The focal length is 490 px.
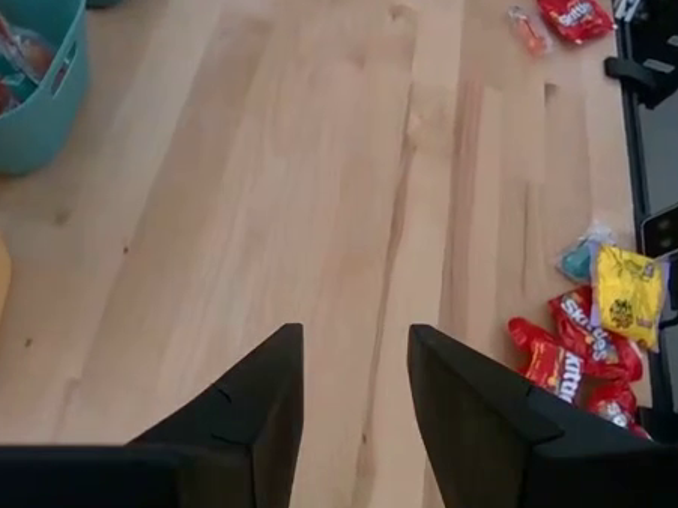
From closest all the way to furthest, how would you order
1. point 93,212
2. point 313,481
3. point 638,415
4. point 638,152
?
point 313,481
point 93,212
point 638,415
point 638,152

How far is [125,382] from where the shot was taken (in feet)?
1.00

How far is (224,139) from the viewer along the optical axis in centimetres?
39.5

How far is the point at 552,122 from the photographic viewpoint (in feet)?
1.61

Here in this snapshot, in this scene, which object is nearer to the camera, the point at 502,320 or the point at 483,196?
the point at 502,320

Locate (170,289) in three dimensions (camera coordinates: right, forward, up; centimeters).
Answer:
(-11.8, 33.5, -2.5)

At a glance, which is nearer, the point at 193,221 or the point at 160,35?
the point at 193,221

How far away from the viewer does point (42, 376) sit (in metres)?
0.29

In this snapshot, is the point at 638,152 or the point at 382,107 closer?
the point at 382,107

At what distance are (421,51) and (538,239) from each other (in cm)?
21.7

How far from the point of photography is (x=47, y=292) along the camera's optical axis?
1.029 feet

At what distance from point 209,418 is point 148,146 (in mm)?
355

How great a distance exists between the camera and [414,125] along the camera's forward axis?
44.8 centimetres

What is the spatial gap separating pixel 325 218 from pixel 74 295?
7.42 inches

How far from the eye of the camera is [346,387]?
0.34 metres

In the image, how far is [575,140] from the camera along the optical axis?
49.0 cm

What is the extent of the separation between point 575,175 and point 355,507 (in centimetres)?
35.8

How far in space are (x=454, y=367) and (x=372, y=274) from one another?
29.5cm

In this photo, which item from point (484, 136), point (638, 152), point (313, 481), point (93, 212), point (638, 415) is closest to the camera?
point (313, 481)

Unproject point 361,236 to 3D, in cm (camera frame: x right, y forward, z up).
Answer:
(1.7, 38.9, 1.3)

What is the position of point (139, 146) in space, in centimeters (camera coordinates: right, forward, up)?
(-15.6, 37.4, 8.3)

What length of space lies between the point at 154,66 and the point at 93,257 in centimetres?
17.8

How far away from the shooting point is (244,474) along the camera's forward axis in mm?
55
